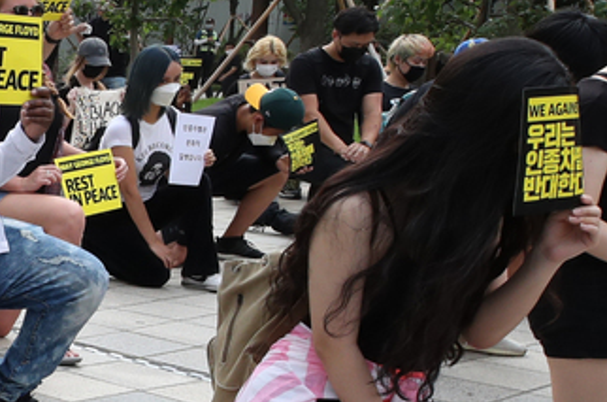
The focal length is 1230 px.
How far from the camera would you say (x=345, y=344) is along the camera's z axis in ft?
10.6

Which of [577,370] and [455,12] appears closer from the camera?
[577,370]

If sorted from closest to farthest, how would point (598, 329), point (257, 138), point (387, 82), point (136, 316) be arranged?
1. point (598, 329)
2. point (136, 316)
3. point (257, 138)
4. point (387, 82)

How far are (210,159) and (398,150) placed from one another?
5145 mm

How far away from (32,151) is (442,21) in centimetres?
746

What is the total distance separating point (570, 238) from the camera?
3.34 metres

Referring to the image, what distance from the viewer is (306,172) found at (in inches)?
371

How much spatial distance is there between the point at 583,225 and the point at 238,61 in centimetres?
1626

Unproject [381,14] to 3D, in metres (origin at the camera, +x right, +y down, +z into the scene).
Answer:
(0.74, -1.77, 11.83)

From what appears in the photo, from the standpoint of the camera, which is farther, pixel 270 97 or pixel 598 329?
pixel 270 97

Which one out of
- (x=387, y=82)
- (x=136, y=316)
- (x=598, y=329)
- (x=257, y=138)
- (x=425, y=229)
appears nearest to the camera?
(x=425, y=229)

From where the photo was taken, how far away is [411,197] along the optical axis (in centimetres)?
315

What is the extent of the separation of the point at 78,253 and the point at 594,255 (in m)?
1.83

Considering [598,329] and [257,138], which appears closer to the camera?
[598,329]

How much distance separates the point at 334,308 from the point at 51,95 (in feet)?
5.42

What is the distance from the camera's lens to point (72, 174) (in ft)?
22.2

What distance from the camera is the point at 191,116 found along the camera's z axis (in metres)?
7.89

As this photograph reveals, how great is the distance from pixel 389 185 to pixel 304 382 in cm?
60

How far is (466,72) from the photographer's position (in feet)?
10.2

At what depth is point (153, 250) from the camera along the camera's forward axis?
784 centimetres

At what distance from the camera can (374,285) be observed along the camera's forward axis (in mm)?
3195

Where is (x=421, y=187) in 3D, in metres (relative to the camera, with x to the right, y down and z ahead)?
(0.30, -0.03, 3.15)

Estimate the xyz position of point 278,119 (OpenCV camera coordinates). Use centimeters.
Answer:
(-17, -53, 804)
